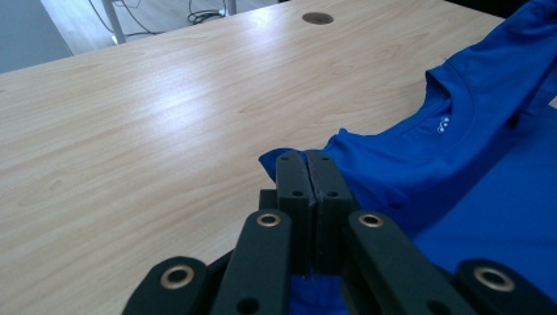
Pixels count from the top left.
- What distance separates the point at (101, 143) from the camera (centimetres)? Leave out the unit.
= 24.0
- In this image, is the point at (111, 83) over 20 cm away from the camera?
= yes
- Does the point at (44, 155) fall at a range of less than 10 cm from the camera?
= no
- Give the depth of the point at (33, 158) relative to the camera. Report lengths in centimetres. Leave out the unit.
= 22.6
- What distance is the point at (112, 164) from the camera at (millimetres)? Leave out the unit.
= 223
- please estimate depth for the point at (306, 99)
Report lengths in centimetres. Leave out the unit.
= 29.0
